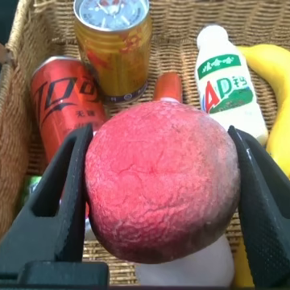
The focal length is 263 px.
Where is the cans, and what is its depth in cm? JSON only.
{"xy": [76, 96], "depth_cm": 21.0}
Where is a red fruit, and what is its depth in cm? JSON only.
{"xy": [160, 189], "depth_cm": 9.0}
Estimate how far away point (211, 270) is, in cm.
16.3
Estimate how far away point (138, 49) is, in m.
0.216
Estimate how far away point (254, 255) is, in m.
0.098
